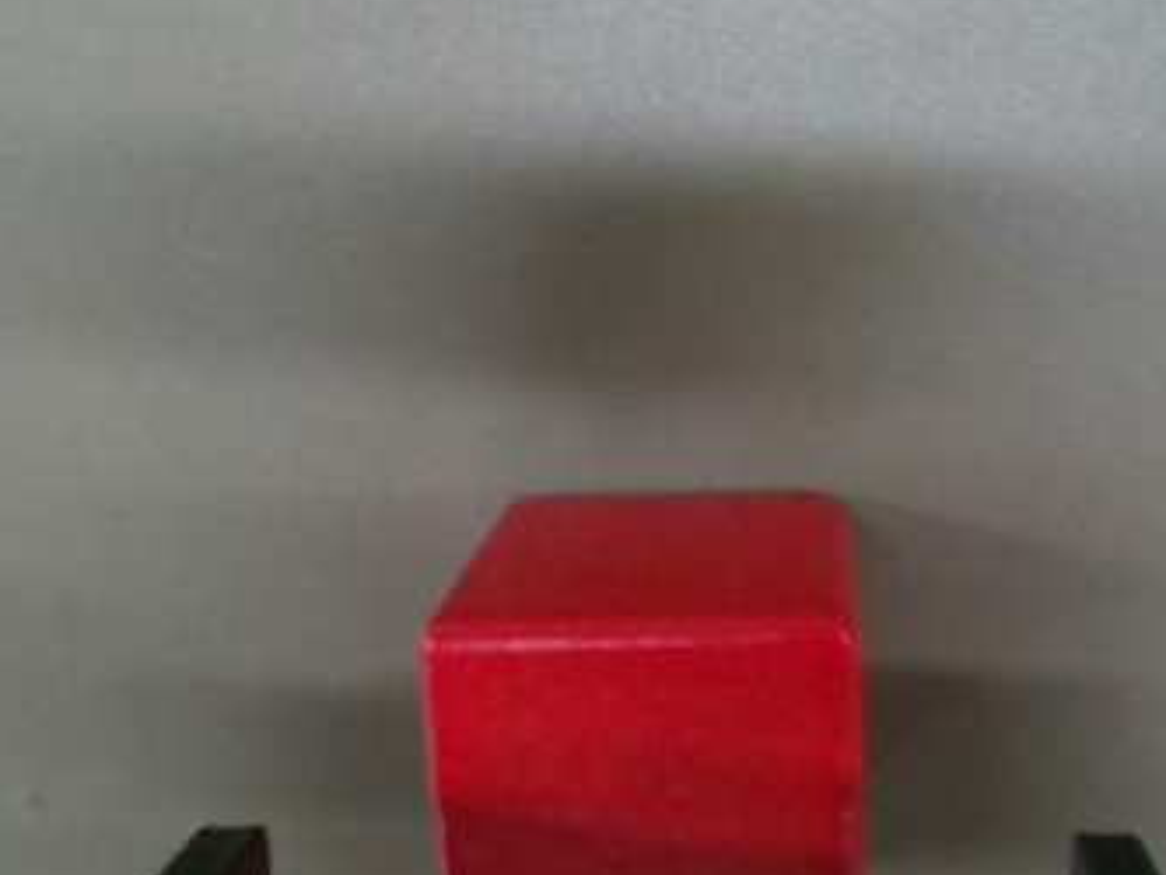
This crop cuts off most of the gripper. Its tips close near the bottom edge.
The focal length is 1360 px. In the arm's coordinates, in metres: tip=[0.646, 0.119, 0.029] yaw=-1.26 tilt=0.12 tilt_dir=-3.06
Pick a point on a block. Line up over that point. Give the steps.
Block: pixel (649, 747)
Spot straight below the gripper: (675, 863)
Error right in the picture ≈ -0.001 m
Error up in the picture ≈ 0.020 m
Picture right, in the arm's axes = (cos(yaw), sin(yaw)) = (cos(-1.26), sin(-1.26)) = (0.306, -0.952)
Picture up, in the arm's axes = (-sin(yaw), cos(yaw)) = (0.952, 0.306)
Move = error right × picture right + error up × picture up = -0.001 × (0.306, -0.952) + 0.020 × (0.952, 0.306) = (0.019, 0.007) m
Target = tip + move = (0.646, 0.119) + (0.019, 0.007) = (0.665, 0.126) m
Length of the move = √(0.019² + 0.007²) = 0.02025 m
Lined up before moving (within 0.02 m)? 0.02025 ≥ 0.02, so no
